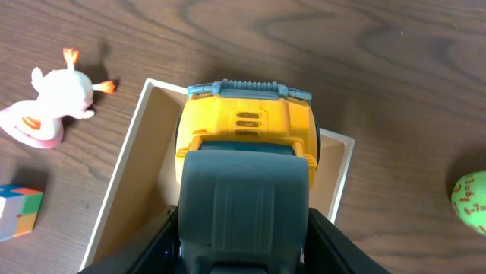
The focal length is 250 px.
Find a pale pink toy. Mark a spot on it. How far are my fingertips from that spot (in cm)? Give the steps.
Where the fingertips would meet: pixel (240, 226), depth ≈ 9.5 cm
Pale pink toy: pixel (31, 122), depth ≈ 27.3 cm
Ahead = object depth - fingertip depth = 27.3 - 9.5 = 17.8 cm
Right of the fingertips ≈ -23.4 cm
Down from the fingertips ≈ -4.9 cm
Total distance = sqrt(ahead^2 + right^2 + down^2) = sqrt(17.8^2 + (-23.4)^2 + (-4.9)^2) = 29.8 cm
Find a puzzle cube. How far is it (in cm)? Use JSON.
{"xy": [20, 199], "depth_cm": 28.2}
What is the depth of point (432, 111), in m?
0.300
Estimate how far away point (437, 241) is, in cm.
28.3
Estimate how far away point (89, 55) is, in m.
0.330
